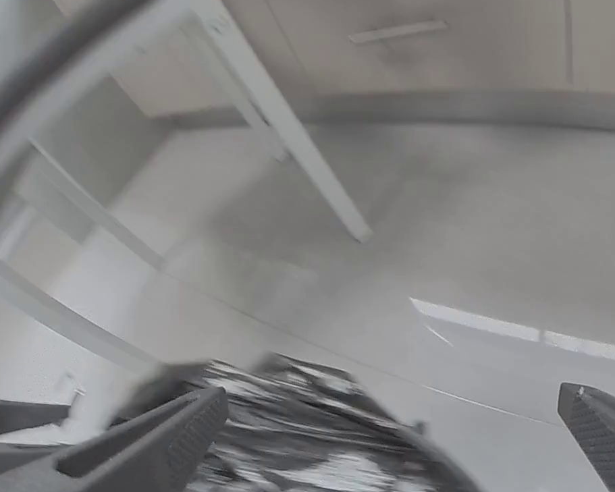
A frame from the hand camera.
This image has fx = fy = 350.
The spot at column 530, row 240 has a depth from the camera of 39 cm.
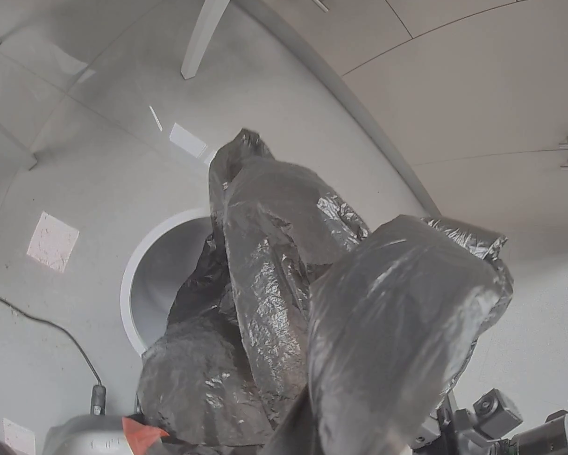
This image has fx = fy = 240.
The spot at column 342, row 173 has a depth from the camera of 74 cm.
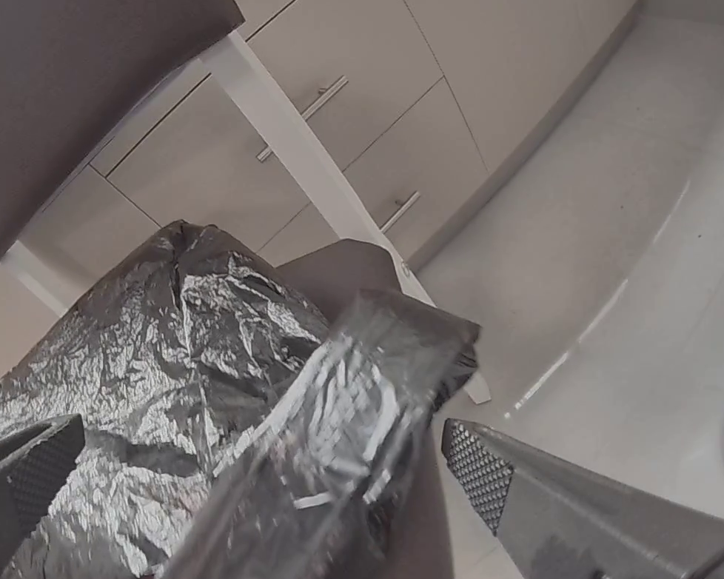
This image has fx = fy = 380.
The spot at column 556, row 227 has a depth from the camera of 70 cm.
